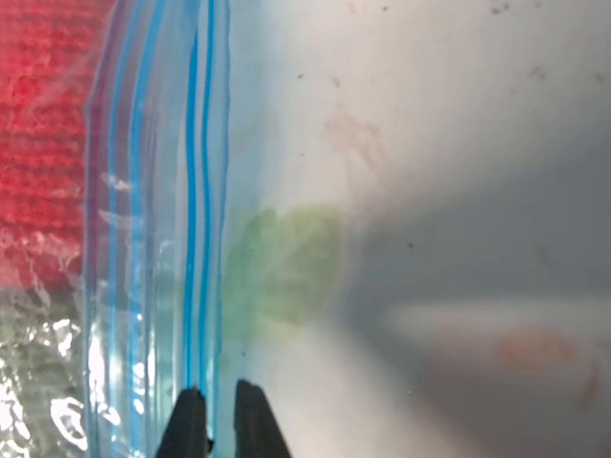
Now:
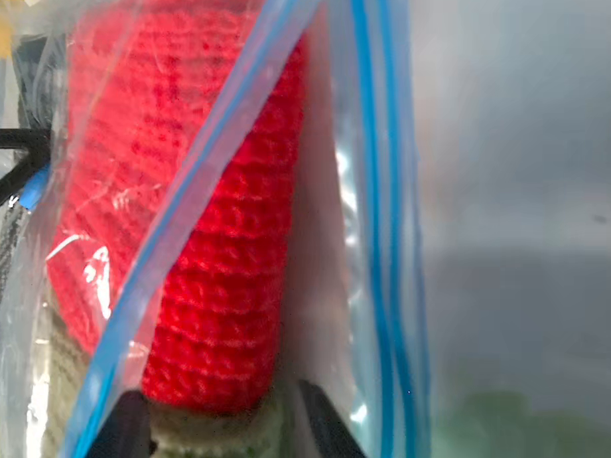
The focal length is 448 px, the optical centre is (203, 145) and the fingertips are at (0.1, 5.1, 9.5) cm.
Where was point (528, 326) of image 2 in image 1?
[273, 159]
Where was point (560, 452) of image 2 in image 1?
[296, 234]
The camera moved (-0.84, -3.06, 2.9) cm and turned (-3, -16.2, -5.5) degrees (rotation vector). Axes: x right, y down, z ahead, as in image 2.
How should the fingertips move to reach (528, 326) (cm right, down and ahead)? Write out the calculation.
In image 1: (273, 159)
Lens distortion: small
With the camera's turn undone = (273, 159) rotated by (3, 16.2, 5.5) degrees = (412, 149)
Shift in y = 149 - 326 = -177 px
Pixels from centre = 149 - 145 = 4 px
Depth = (focal length × move down - pixels from centre × move ahead) / shift = (448 × (-3.06) - 4 × 2.9) / (-177) = (-1370.88 - 11.6) / (-177) = -1382.48 / (-177) = 7.8 cm
Right of the camera ≈ 5.7 cm
Down from the camera ≈ 2.9 cm
Offset = (right, down, depth) - fingertips = (5.7, 2.9, 7.8) - (0.1, 5.1, 9.5) = (5.6, -2.2, -1.7) cm
Would closing now pinch that exact spot? no
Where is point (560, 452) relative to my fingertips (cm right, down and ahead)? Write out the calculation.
In image 1: (296, 234)
Lens distortion: small
With the camera's turn undone = (296, 234) rotated by (3, 16.2, 5.5) degrees = (429, 233)
Shift in y = 233 - 452 = -219 px
Pixels from centre = 233 - 145 = 88 px
Depth = (focal length × move down - pixels from centre × move ahead) / shift = (448 × (-3.06) - 88 × 2.9) / (-219) = (-1370.88 - 255.2) / (-219) = -1626.08 / (-219) = 7.4 cm
Right of the camera ≈ 5.9 cm
Down from the camera ≈ 4.7 cm
Offset = (right, down, depth) - fingertips = (5.9, 4.7, 7.4) - (0.1, 5.1, 9.5) = (5.8, -0.4, -2.1) cm
Would closing now pinch that exact spot? no
